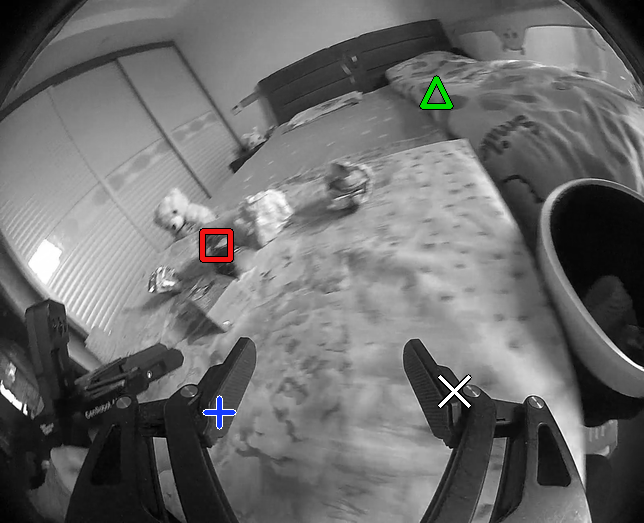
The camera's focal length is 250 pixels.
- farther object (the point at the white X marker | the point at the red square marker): the point at the red square marker
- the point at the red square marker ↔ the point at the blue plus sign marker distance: 238 mm
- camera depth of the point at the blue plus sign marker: 69 mm
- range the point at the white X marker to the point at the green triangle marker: 898 mm
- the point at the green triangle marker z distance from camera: 599 mm
